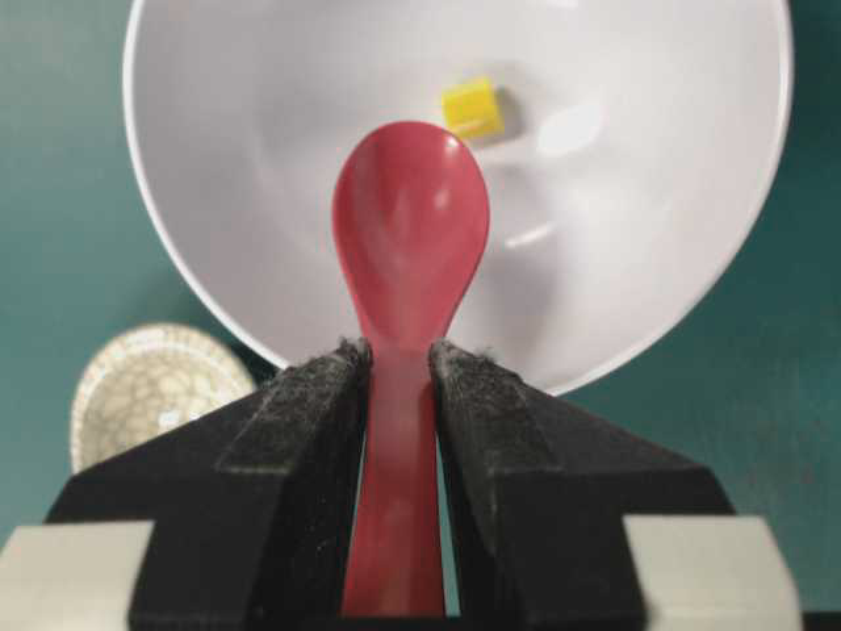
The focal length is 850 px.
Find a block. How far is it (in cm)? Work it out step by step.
Location: (472, 105)
Opposite edges: (444, 118), (497, 103)
Size in the image = sqrt((497 - 444)^2 + (118 - 103)^2) = 55 px
True size ≈ 1.5 cm
Depth = focal length * true size / size in the image = 850 * 1.5 / 55 = 23.2 cm
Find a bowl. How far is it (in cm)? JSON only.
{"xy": [657, 199], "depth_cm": 21.7}
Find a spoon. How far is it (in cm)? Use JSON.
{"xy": [411, 224], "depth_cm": 18.7}
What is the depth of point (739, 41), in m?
0.20
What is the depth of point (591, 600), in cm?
7.2
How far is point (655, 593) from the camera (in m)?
0.07
